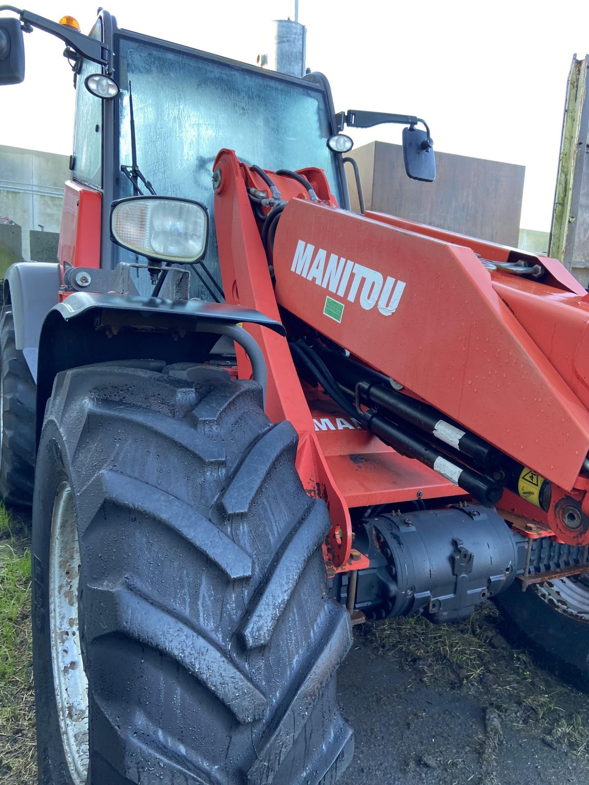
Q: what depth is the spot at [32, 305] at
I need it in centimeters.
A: 378.1
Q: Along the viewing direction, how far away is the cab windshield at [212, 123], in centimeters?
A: 385.5
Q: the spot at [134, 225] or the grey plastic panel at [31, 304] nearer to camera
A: spot at [134, 225]
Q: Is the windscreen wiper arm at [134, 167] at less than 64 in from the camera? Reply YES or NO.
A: NO
